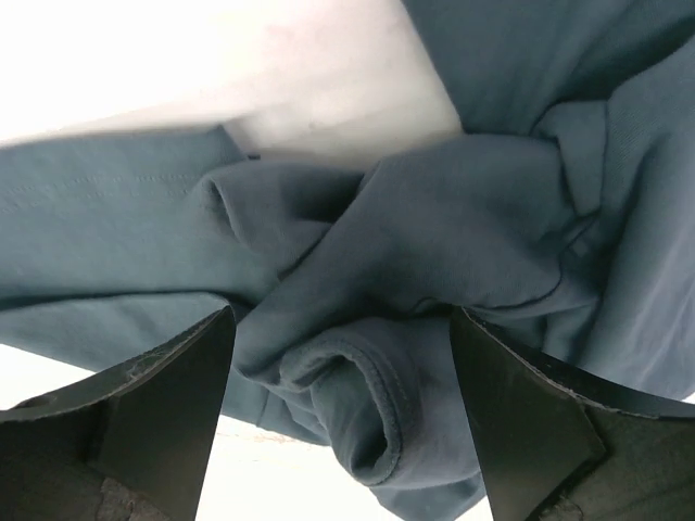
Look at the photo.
Guess how far the spot at pixel <652, 33> is from the lens. Round it. Say it as you would aloud.
Answer:
thirteen centimetres
Which is closer: the spot at pixel <192, 254>, the spot at pixel <141, 452>?
Answer:
the spot at pixel <141, 452>
please estimate depth for the spot at pixel <345, 193>
Round it. Say it as you would aloud.
Answer:
fifteen centimetres
Of the spot at pixel <264, 454> and the spot at pixel <333, 309>, which sits deeper in the scene?
Answer:
the spot at pixel <264, 454>
The spot at pixel <87, 71> — depth? Round it. Say it as you would aloud.
Answer:
thirteen centimetres
